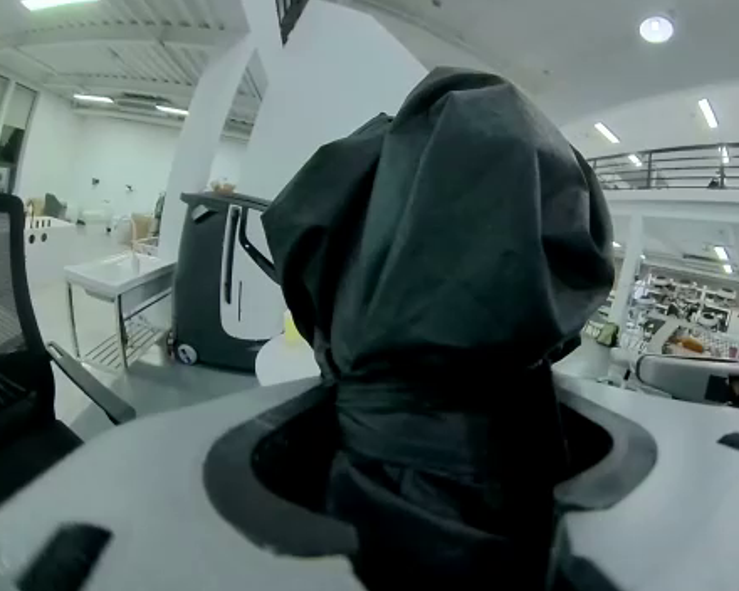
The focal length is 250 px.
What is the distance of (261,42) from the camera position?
1.572 metres

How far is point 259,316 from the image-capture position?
1545 mm

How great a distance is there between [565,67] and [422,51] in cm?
366.0

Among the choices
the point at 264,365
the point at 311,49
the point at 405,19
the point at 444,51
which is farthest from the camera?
the point at 444,51

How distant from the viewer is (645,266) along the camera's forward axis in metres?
2.820

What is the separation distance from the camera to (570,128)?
16.255 feet

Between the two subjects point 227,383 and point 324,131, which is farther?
point 324,131

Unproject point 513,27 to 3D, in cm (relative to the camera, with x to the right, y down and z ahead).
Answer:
(270.3, -563.3, 294.0)

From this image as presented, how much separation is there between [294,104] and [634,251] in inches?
223.21

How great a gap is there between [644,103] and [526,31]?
337.0 centimetres

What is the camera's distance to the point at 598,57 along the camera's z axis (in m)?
2.413

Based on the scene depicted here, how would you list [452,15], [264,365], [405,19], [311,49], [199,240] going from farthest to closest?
[405,19], [452,15], [311,49], [199,240], [264,365]

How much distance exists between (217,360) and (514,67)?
7871mm

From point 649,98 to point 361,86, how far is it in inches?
256.60

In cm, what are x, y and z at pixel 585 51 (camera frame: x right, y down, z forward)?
(422.8, -504.5, 248.5)

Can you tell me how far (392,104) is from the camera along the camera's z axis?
95.85 inches

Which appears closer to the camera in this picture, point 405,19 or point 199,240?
point 199,240

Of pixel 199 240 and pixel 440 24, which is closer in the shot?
pixel 199 240

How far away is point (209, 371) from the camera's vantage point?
1501mm

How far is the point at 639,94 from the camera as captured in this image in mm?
2471

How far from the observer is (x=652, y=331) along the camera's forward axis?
8.156 feet

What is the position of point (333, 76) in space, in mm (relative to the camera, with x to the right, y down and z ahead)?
(-540, -2385, 2252)

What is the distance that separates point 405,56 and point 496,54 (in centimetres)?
419.9
